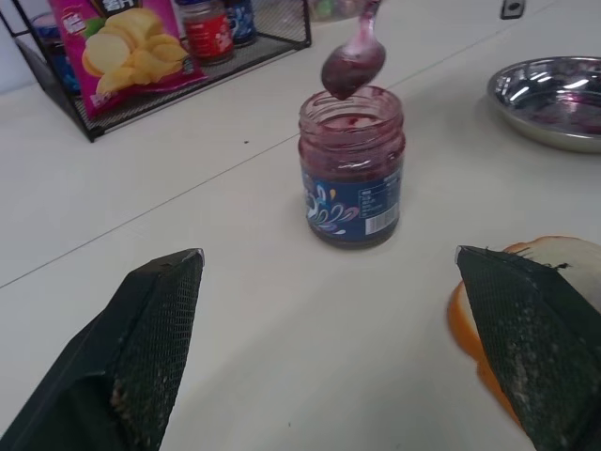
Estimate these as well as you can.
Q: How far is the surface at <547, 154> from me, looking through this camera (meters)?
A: 0.265
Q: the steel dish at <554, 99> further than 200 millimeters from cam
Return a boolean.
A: true
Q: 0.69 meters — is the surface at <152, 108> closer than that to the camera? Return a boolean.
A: true
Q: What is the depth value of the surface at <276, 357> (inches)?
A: 7.0
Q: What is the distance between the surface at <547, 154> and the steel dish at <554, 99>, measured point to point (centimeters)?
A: 8.6
